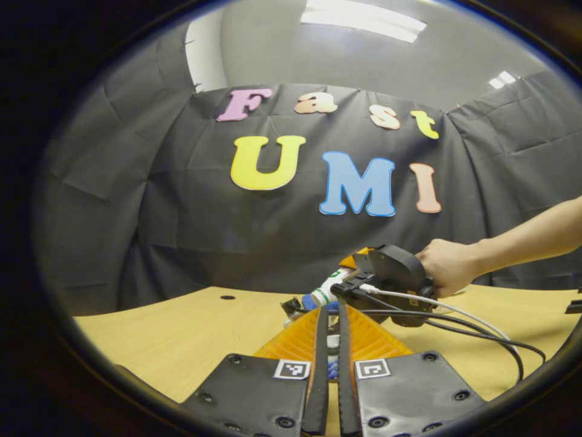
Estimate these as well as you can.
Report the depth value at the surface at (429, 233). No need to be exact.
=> 777 mm
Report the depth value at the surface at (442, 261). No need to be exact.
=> 188 mm
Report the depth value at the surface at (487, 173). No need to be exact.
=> 629 mm
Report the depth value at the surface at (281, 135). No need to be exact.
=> 915 mm
